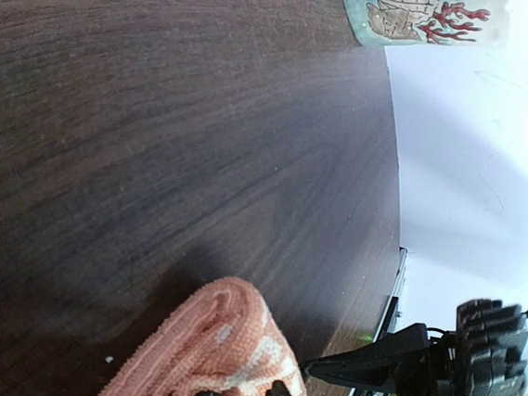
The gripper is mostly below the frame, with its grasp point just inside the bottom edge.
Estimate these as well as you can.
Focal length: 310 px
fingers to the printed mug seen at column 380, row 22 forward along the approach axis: 19.1 cm.
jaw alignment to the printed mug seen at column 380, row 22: Right by 11.4 cm; up by 16.2 cm.
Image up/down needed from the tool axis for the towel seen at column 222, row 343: Up.
